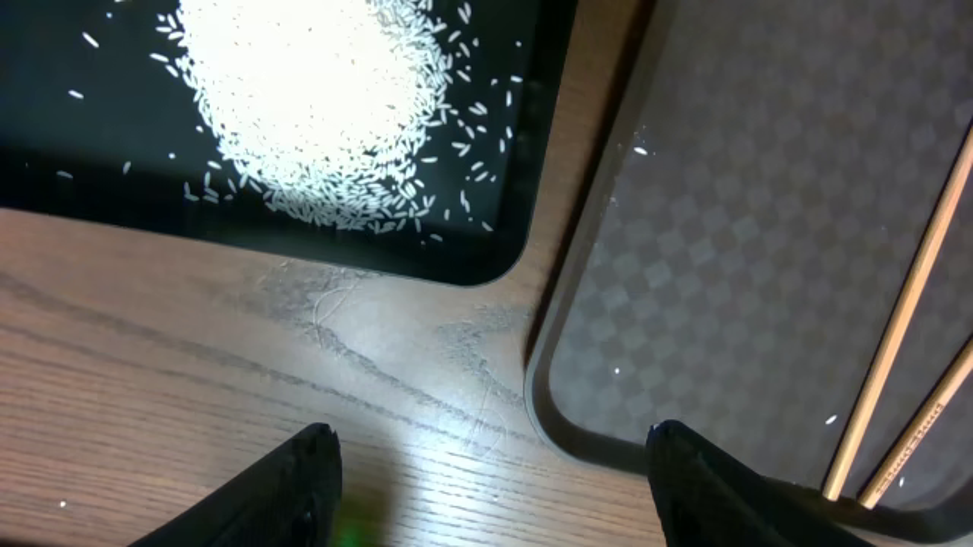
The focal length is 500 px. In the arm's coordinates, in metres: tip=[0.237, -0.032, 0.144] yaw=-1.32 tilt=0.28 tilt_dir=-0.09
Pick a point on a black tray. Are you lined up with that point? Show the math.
Black tray: pixel (133, 122)
Where the gripper would land: (460, 295)
Offset right in the image ≈ -0.145 m
Offset up in the image ≈ 0.075 m
Image right, in the arm's axes = (cos(yaw), sin(yaw)) = (cos(-1.32), sin(-1.32)) = (0.248, -0.969)
Image up, in the arm's axes = (-sin(yaw), cos(yaw)) = (0.969, 0.248)
Move = offset right * image right + offset up * image up = -0.145 * (0.248, -0.969) + 0.075 * (0.969, 0.248) = (0.037, 0.159) m
New position = tip + move = (0.237, -0.032) + (0.037, 0.159) = (0.274, 0.127) m
Length of the move = sqrt(0.037^2 + 0.159^2) = 0.163 m
Lined up (within 0.02 m)? 0.163 >= 0.02, so no
